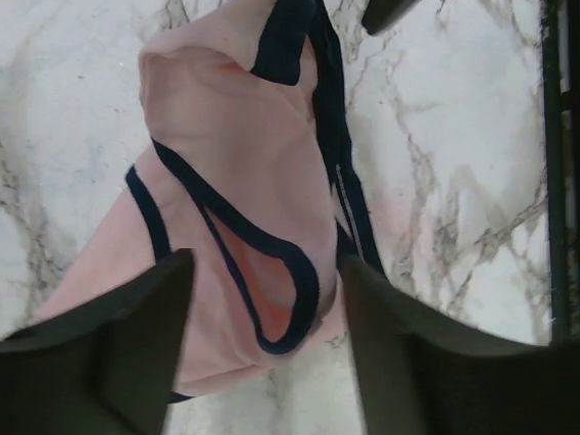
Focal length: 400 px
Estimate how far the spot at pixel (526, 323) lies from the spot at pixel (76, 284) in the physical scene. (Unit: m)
Straight-line distance, the spot at pixel (76, 284) to the spot at pixel (526, 323): 0.240 meters.

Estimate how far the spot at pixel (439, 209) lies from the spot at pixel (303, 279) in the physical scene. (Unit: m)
Straight-line distance, the spot at pixel (303, 279) to the spot at pixel (439, 209): 0.120 meters.

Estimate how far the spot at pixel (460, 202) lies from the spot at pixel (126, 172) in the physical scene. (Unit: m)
Straight-line distance, the spot at pixel (126, 172) to the spot at pixel (460, 202): 0.179 meters.

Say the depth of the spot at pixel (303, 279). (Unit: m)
Along the camera's viewing axis, the spot at pixel (303, 279) is 0.132 meters out.

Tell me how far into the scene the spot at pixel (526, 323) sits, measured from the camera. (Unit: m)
The estimated depth of the spot at pixel (526, 323) from the camera is 0.226 meters.

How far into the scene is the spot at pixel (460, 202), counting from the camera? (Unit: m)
The distance from the camera to the spot at pixel (460, 202) is 0.223 meters.

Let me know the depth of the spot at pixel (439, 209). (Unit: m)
The camera depth at the spot at pixel (439, 209) is 0.221 meters.

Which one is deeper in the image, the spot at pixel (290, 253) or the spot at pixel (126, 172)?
Of the spot at pixel (126, 172) and the spot at pixel (290, 253), the one with the larger depth is the spot at pixel (126, 172).

